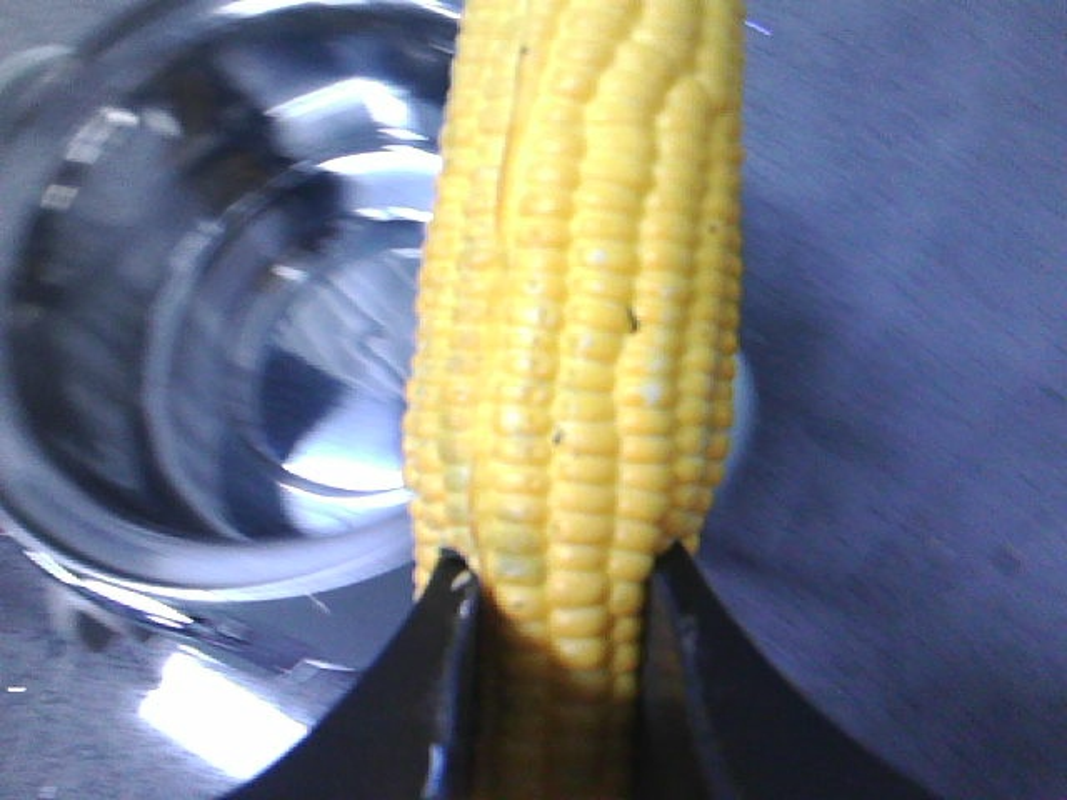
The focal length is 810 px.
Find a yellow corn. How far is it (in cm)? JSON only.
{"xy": [576, 334], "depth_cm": 9.6}
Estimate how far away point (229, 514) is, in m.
0.34
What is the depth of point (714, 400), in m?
0.10
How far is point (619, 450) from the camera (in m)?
0.09
